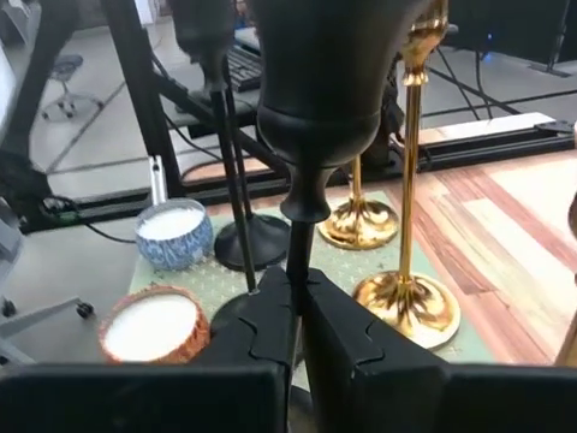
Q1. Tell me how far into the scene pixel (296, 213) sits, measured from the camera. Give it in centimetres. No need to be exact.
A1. Approx. 9 cm.

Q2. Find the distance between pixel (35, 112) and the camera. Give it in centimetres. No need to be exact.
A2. Approx. 62 cm.

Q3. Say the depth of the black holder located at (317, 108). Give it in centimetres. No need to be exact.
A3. Approx. 8 cm.

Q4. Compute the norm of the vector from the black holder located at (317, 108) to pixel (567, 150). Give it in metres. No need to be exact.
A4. Approx. 0.81 m.

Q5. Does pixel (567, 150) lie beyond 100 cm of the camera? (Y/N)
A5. N.

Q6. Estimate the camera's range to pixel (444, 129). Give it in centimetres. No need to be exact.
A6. Approx. 85 cm.

